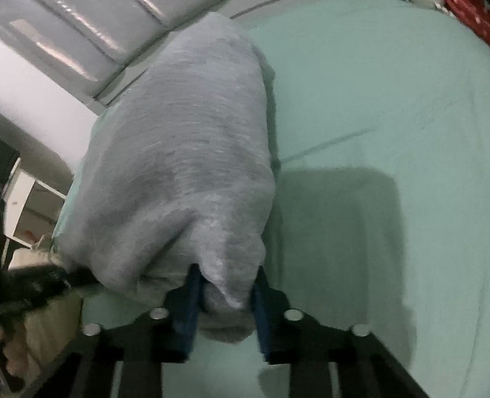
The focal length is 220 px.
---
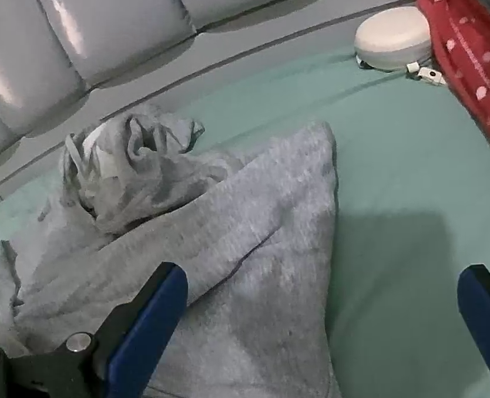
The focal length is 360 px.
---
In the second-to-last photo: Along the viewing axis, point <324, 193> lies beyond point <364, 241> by 2.9 centimeters.
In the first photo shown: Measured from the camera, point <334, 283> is 12.0 centimeters away.
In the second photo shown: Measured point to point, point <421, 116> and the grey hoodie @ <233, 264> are 20.6 centimeters apart.
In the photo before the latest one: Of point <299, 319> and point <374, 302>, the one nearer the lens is point <299, 319>.
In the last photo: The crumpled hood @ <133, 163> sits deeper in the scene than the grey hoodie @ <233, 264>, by 7.6 centimeters.
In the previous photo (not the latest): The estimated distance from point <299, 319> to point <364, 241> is 7.4 centimeters.
